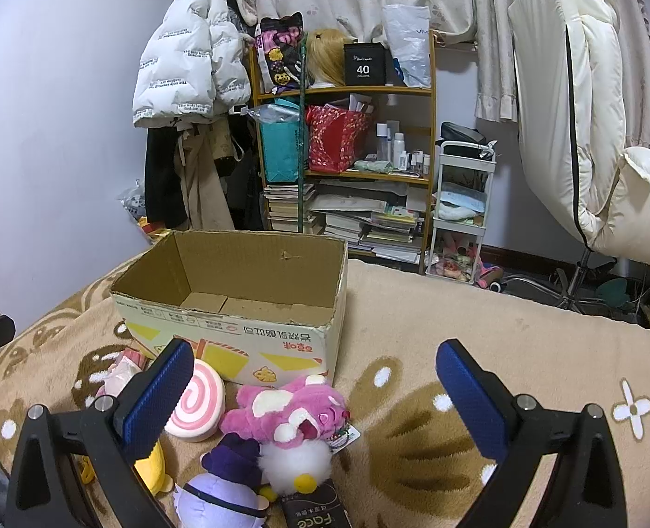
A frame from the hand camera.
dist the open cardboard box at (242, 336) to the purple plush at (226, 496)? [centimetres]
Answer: 13.9 cm
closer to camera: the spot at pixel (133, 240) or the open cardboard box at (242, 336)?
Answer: the open cardboard box at (242, 336)
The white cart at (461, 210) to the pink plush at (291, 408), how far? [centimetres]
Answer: 90.8 cm
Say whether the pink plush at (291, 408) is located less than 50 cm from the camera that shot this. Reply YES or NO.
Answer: YES
